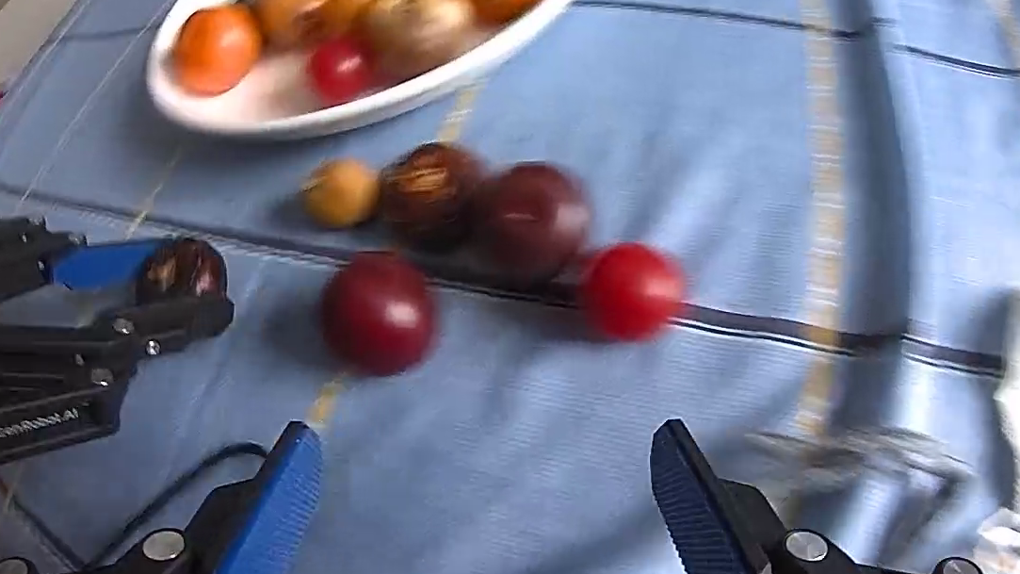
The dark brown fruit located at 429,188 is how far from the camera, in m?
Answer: Roughly 0.203 m from the viewpoint.
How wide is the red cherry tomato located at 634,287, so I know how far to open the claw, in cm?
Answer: I'd say 3.1 cm.
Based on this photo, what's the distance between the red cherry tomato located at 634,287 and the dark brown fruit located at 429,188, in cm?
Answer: My estimate is 8.1 cm.
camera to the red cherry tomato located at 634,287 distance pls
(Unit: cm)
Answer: 16.4 cm.
